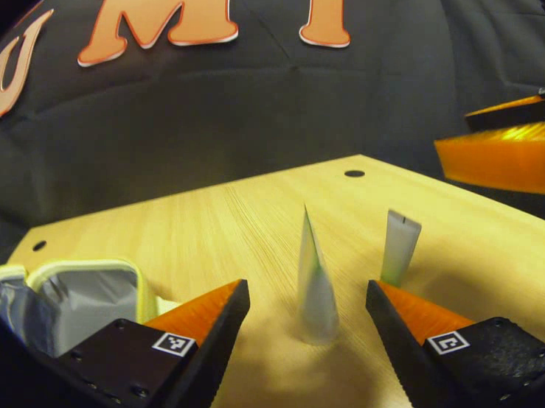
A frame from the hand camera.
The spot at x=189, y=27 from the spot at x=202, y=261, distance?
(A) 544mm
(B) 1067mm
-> (A)
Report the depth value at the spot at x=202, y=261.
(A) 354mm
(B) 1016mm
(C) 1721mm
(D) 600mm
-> (A)
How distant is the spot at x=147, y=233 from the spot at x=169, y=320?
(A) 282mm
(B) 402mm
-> (B)
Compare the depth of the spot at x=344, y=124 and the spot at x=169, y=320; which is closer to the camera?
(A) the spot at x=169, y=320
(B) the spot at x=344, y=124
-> (A)
